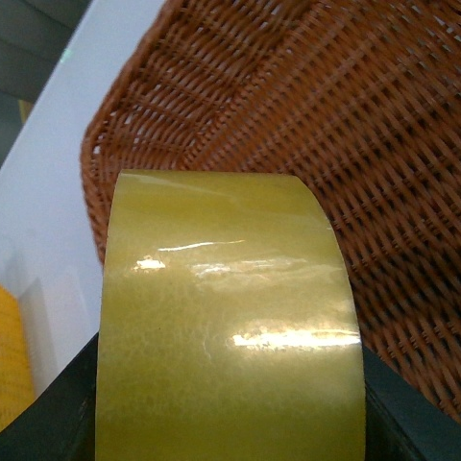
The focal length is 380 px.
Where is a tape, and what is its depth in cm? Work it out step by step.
Location: (230, 352)
Opposite edges: (102, 315), (354, 315)
Apparent size = 354 − 102 = 252 px
Physical size ≈ 4.8 cm
Distance from the camera = focal length × physical size ÷ apparent size = 380 × 4.8 ÷ 252 = 7.2 cm
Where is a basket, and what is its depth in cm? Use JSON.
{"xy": [358, 98], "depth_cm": 18.8}
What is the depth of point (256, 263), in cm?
7.7
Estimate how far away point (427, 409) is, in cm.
6.5
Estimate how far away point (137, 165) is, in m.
0.276
